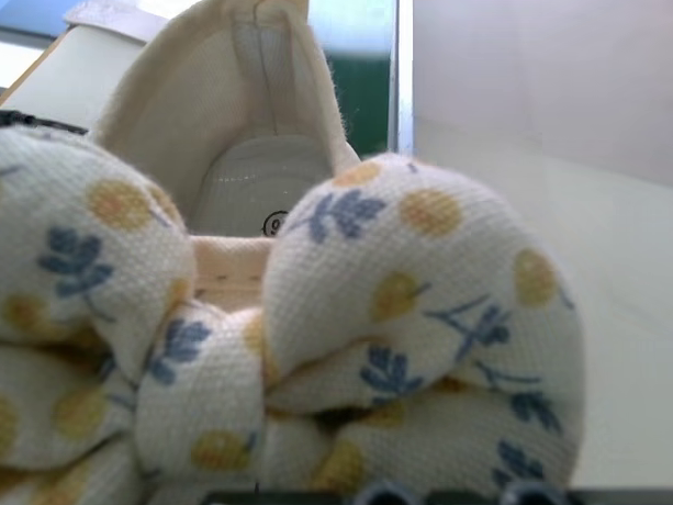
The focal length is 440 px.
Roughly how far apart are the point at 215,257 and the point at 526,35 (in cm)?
27.6

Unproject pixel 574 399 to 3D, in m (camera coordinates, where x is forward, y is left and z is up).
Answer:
(0.062, -0.034, -0.021)

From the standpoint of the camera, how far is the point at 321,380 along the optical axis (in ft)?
0.203

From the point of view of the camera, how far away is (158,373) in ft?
0.196

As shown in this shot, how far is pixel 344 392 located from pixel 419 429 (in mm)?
12

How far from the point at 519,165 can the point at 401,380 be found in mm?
194

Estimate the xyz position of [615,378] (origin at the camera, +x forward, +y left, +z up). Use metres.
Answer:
(0.173, -0.112, -0.051)

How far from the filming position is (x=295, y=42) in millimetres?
139

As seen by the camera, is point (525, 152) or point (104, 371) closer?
point (104, 371)

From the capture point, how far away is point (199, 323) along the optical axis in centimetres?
6.3

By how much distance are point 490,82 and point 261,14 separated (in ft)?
0.534

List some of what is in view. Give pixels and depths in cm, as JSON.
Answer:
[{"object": "cream shoe", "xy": [354, 321], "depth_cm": 5.8}]

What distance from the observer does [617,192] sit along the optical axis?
0.218 metres

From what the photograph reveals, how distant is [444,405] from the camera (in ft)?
0.207

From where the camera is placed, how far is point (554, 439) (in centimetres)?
6.2

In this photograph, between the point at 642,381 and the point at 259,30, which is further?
the point at 642,381

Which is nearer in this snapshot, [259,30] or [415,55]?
[259,30]

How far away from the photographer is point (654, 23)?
28.7 cm
